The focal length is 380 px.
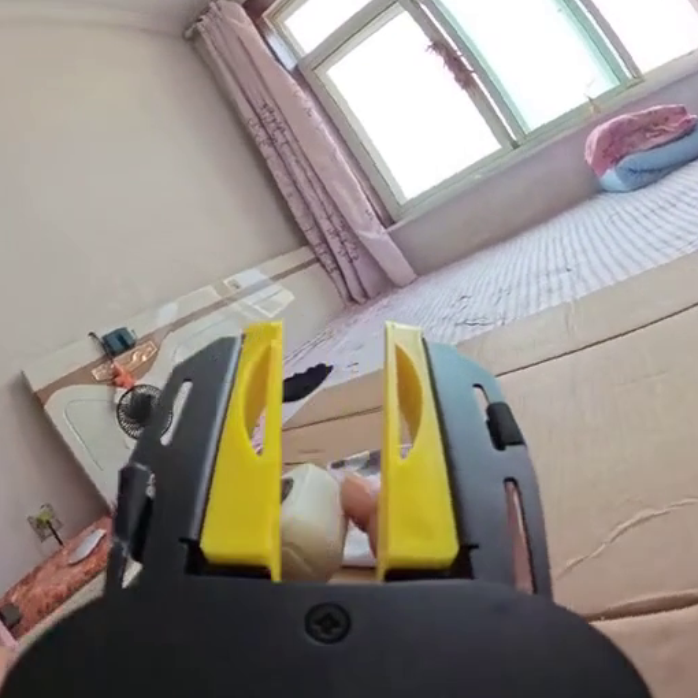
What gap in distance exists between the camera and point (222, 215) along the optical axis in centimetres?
256.5

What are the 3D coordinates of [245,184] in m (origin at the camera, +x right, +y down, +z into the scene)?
(-0.822, -1.322, 2.844)

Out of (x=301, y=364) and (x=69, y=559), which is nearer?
(x=69, y=559)

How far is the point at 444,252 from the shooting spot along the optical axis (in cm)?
280.8

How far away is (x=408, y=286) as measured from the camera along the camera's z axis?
9.306 ft

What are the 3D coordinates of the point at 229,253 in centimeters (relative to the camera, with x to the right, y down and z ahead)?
(-81.7, -64.9, 249.9)

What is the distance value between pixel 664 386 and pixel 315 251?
9.413ft

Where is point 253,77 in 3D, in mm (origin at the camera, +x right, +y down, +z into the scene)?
(-788, -2307, 2717)

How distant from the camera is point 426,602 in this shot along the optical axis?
49 mm

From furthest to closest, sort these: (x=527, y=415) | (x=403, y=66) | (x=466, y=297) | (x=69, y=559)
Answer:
1. (x=403, y=66)
2. (x=466, y=297)
3. (x=69, y=559)
4. (x=527, y=415)

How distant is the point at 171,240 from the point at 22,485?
1.63m

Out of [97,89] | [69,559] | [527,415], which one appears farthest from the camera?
[97,89]

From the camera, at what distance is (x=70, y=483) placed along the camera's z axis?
136.4 cm

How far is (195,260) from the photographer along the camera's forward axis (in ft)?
7.43

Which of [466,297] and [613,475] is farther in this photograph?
[466,297]

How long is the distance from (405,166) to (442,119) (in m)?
0.51

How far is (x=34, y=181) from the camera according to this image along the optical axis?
1586 mm

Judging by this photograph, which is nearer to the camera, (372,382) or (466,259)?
(372,382)

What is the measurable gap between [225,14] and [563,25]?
2844mm

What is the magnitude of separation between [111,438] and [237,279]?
1.33m

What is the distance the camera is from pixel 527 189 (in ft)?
7.78

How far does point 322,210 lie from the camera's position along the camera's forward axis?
2932 millimetres

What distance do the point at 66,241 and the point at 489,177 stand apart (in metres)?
2.73
